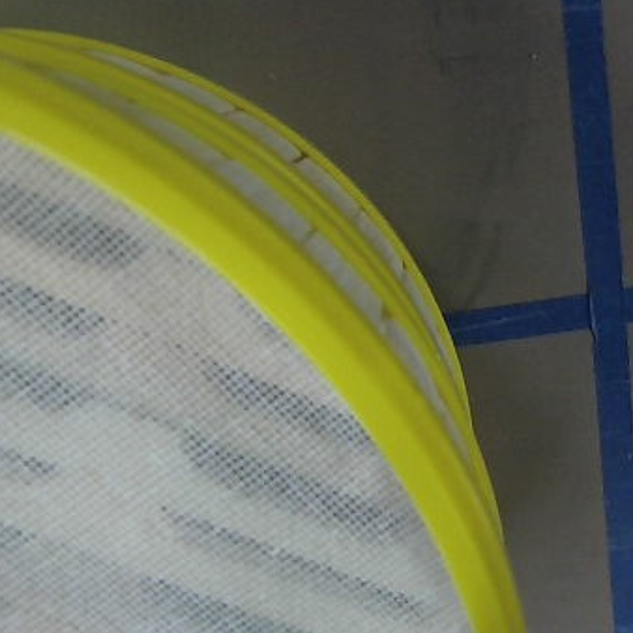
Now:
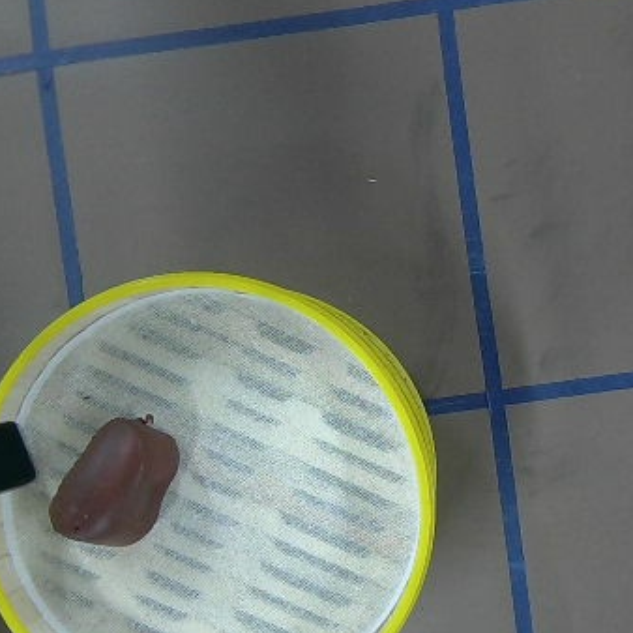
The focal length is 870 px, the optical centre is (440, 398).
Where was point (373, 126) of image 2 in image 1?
out of view
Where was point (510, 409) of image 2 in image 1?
out of view
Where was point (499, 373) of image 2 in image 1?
[619, 252]
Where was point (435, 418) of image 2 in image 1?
[475, 351]
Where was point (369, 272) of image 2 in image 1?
[319, 3]
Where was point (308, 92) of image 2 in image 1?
out of view
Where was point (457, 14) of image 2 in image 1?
out of view
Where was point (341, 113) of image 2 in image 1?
out of view
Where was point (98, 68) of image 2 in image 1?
out of view
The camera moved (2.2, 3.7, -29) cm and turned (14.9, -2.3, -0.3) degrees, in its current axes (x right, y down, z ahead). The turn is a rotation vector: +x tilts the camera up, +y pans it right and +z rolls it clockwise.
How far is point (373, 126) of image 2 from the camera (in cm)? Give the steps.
In image 1: out of view, so can't triangulate
Estimated depth ≈ 51.3 cm
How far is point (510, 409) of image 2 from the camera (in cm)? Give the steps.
In image 1: out of view, so can't triangulate
Estimated depth ≈ 52.3 cm
